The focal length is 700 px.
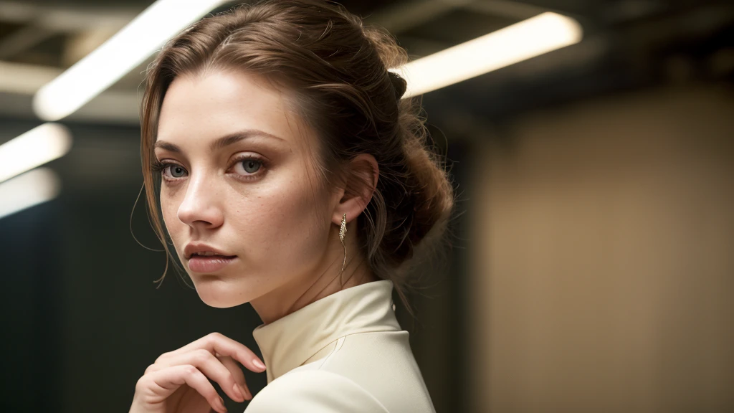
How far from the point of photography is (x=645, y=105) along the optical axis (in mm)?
3695

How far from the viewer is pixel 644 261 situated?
3.66 metres

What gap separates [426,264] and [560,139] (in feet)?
4.09

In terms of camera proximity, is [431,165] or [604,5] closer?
[431,165]

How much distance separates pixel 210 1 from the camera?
229cm

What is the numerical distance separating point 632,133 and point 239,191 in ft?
10.8

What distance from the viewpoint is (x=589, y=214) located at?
12.7 feet

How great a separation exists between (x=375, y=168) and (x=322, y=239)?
0.45ft

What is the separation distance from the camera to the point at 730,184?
3475 millimetres

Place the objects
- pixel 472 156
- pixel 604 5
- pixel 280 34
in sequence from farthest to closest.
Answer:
1. pixel 472 156
2. pixel 604 5
3. pixel 280 34

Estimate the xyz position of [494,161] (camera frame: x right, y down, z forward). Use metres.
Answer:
(0.76, -0.27, 4.18)

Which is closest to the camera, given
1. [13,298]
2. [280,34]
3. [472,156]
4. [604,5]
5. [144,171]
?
[280,34]

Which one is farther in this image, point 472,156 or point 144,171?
point 472,156

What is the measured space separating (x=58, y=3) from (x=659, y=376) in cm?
320

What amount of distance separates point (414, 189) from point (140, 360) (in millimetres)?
1523

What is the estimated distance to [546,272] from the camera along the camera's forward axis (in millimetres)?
4031

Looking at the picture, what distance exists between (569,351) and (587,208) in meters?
0.80

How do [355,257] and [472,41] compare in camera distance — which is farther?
[472,41]

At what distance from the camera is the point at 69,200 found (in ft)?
7.53

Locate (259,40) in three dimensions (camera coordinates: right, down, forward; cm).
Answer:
(-14, -22, 94)

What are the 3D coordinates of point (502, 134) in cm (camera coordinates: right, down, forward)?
(80, -43, 416)

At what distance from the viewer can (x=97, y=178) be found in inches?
91.9

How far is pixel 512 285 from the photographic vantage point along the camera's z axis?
4.14 metres
